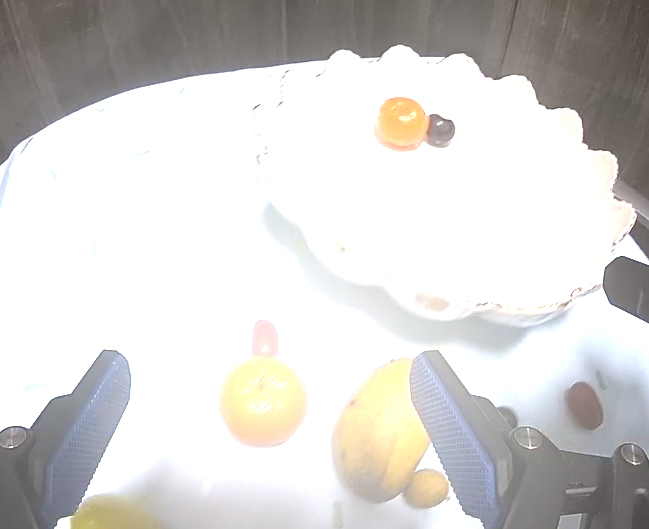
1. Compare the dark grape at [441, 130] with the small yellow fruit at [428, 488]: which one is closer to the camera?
The small yellow fruit.
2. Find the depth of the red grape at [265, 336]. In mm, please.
Around 225 mm.
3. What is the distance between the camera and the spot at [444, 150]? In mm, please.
Around 349 mm.
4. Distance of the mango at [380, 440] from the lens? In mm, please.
Around 176 mm.
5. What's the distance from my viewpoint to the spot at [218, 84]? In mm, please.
Around 410 mm.
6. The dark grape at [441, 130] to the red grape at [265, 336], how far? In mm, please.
Around 237 mm.
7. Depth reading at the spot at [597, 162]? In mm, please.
Around 272 mm.
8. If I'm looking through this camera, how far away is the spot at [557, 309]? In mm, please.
Around 175 mm.
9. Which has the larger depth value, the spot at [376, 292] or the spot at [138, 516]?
The spot at [376, 292].
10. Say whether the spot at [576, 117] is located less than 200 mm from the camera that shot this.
No.
